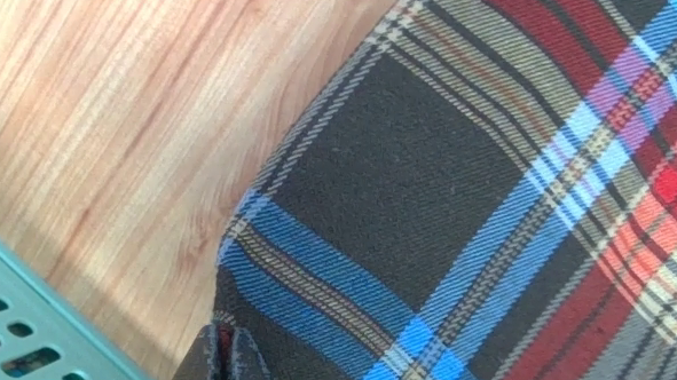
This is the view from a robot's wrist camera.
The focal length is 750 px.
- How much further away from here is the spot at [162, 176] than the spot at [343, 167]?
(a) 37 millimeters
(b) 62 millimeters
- a
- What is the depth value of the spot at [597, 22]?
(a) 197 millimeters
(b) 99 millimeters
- a
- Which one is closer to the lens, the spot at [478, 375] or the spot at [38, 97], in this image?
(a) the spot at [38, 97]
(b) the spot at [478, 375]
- b
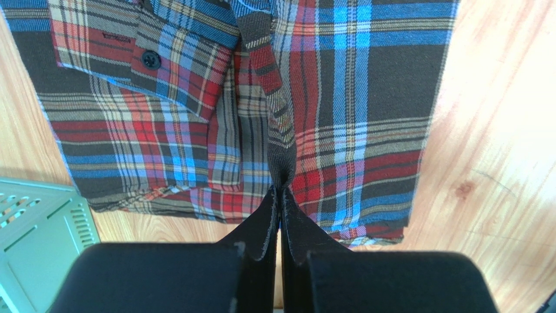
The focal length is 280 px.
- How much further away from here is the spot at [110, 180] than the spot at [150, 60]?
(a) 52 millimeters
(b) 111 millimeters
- a
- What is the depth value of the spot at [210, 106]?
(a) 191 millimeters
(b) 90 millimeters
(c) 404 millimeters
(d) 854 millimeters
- a
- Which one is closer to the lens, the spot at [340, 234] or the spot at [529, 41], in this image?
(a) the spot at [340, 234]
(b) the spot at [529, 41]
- b
